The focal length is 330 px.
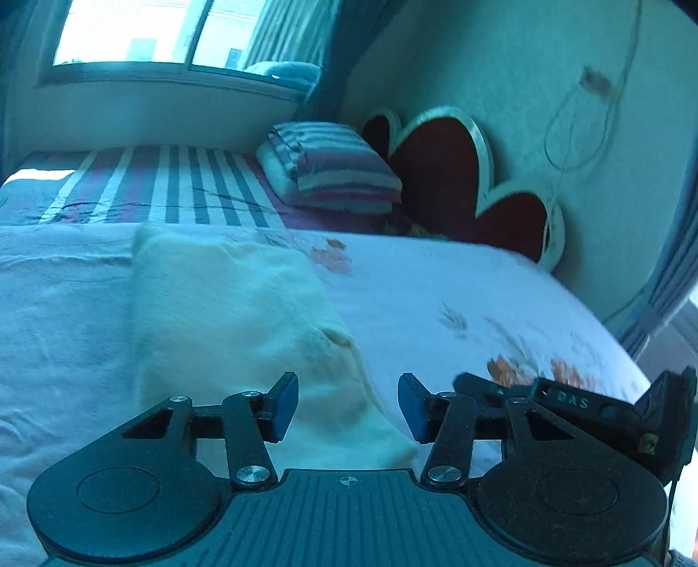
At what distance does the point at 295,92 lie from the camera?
1.595m

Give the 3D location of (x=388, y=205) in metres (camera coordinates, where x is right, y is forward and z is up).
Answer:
(0.186, 1.483, 0.460)

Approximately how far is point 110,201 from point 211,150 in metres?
0.875

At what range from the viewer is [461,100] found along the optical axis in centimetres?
133.7

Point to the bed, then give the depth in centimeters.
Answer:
(436, 284), 51.2 centimeters

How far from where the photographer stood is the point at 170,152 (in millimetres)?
1367

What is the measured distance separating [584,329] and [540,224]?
55.7cm

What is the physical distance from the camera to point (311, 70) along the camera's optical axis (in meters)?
1.796

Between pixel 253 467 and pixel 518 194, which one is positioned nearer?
pixel 253 467

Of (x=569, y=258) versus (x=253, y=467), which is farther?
(x=569, y=258)

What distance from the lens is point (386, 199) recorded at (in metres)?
1.404

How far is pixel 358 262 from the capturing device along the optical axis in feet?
1.571

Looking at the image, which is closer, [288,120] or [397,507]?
[397,507]

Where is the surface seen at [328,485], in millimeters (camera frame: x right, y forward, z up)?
(-4, 60, -38)

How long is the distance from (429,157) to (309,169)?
618mm

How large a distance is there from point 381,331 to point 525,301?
401mm

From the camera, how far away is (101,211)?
79.9 centimetres

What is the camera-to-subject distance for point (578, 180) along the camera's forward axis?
936mm
